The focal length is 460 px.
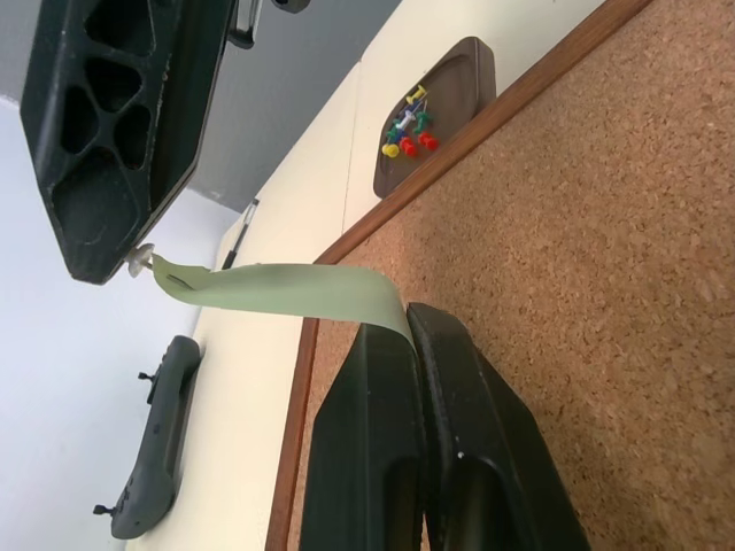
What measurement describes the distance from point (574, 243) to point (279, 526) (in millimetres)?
185

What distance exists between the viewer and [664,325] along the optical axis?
0.11 metres

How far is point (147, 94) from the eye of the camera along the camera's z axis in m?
0.07

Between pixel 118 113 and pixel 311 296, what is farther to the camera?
pixel 311 296

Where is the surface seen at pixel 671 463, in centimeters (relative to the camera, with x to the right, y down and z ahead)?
(6.4, 3.9, 9.5)

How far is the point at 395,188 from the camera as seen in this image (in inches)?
10.11

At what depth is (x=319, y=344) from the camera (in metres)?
0.26

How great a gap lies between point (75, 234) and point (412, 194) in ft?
0.59

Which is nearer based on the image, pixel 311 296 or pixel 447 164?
pixel 311 296

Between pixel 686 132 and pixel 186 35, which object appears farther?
pixel 686 132

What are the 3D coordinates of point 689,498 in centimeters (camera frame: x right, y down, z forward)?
(6.5, 4.5, 9.0)

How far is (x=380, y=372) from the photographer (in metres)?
0.07

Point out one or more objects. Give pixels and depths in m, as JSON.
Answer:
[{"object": "white pushpin", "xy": [140, 263], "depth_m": 0.085}, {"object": "pushpins", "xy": [407, 124], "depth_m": 0.285}, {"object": "tray", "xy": [436, 110], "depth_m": 0.266}]

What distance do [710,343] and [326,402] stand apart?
3.39 inches

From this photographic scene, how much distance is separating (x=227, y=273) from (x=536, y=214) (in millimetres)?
110

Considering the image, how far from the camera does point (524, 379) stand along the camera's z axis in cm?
13.4

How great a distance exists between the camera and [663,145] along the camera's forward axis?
0.13m

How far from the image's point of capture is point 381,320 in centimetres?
8.4
